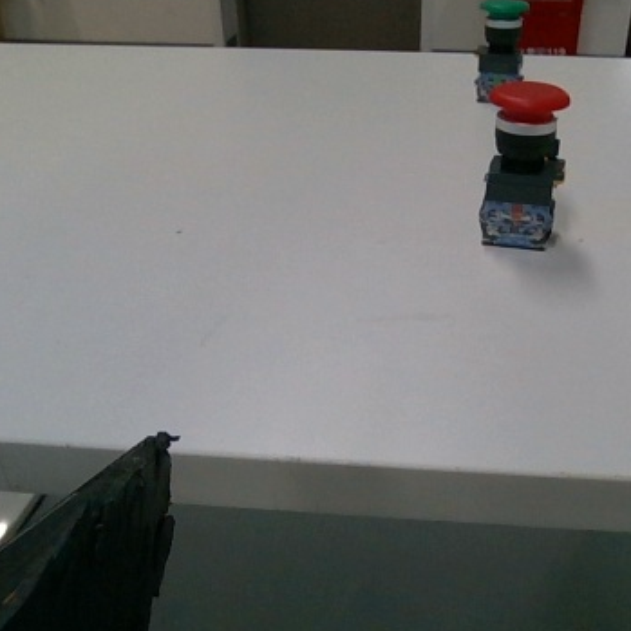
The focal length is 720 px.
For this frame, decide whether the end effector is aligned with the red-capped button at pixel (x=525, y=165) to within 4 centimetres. no
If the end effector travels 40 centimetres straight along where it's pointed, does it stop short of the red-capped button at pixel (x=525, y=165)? no
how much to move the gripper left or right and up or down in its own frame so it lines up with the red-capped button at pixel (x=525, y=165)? 5.2 centimetres right, 4.9 centimetres down
